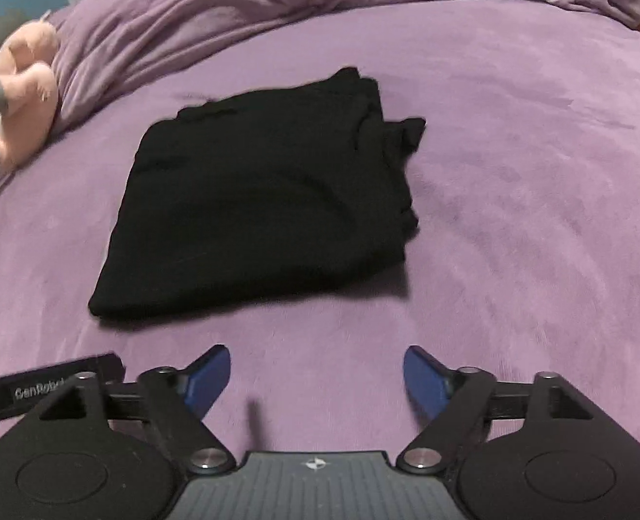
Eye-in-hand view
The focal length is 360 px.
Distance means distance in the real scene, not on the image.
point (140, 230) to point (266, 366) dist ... 17.5 centimeters
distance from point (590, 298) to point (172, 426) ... 20.5 centimeters
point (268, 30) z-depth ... 54.8 centimeters
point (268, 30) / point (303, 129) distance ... 39.4 centimeters
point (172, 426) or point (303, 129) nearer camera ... point (172, 426)
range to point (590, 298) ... 15.8 centimeters
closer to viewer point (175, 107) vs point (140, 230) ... point (140, 230)
